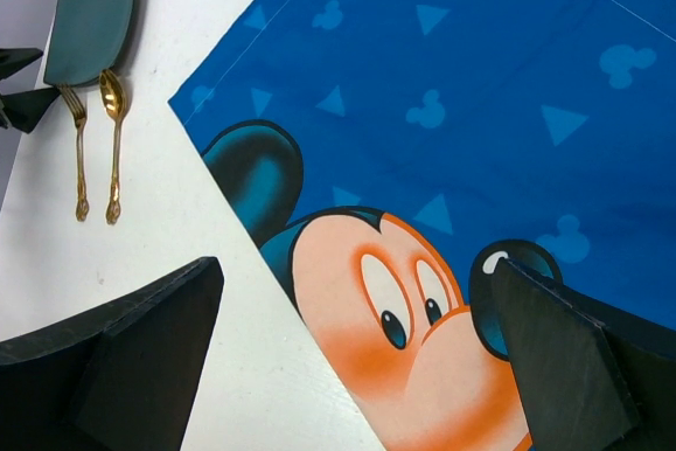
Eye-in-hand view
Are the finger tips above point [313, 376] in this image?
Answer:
yes
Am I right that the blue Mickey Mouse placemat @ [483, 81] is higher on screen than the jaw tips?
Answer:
yes
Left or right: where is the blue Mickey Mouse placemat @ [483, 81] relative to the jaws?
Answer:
right
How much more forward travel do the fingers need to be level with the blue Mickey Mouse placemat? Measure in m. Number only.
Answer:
0.243
